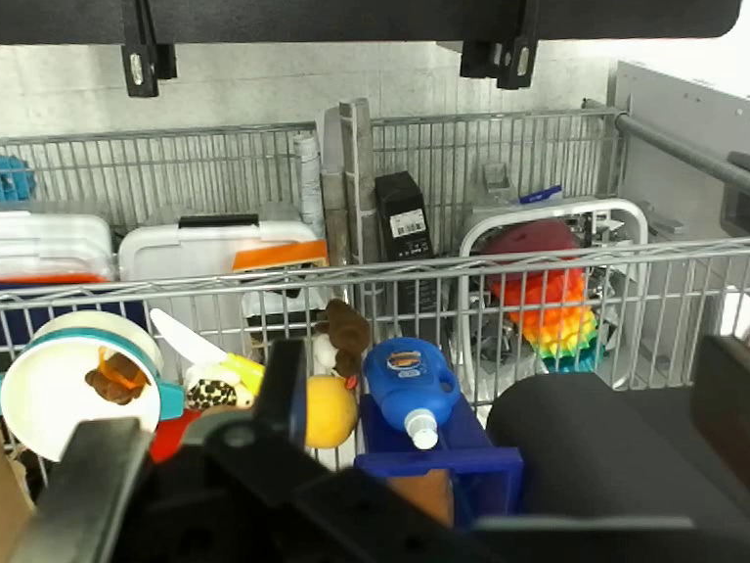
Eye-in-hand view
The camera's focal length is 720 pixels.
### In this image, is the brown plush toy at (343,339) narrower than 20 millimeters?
no

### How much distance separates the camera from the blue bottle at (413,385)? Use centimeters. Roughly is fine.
60 centimeters

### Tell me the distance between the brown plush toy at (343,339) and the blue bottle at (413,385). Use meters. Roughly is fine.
0.07 meters

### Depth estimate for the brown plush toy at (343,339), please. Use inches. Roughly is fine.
24 inches

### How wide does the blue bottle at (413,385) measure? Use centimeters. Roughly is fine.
7 centimeters

